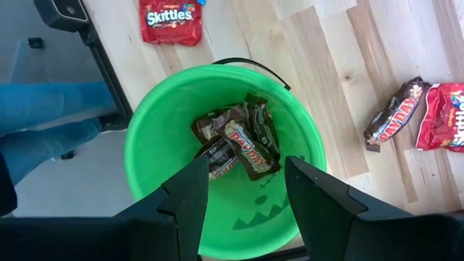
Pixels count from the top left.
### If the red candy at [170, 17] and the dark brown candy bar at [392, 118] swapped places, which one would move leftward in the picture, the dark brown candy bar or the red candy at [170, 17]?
The dark brown candy bar

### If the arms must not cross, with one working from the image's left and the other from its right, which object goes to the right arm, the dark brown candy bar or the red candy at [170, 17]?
The dark brown candy bar

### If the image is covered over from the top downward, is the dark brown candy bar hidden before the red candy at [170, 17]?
No

